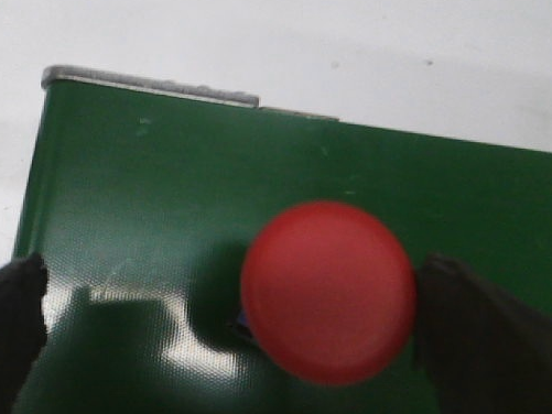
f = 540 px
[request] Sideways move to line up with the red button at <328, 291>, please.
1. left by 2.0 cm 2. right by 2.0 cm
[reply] 2. right by 2.0 cm
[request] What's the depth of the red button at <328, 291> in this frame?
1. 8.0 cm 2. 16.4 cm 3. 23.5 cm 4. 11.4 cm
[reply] 4. 11.4 cm
